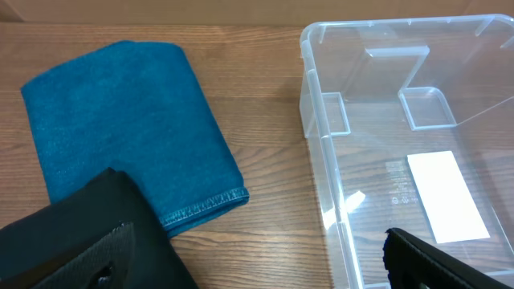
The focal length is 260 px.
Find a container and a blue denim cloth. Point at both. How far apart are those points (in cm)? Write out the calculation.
Container: pixel (407, 87), depth ≈ 41.7 cm
Blue denim cloth: pixel (120, 116), depth ≈ 34.9 cm
Difference across the image ≈ 42.9 cm
Depth difference = 41.7 − 34.9 = 6.8 cm
Distance = √(difference across the image² + depth difference²) = √(42.9² + 6.8²) = 43.4 cm
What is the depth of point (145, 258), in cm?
26.6
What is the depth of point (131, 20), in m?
0.490
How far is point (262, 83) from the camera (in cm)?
44.3
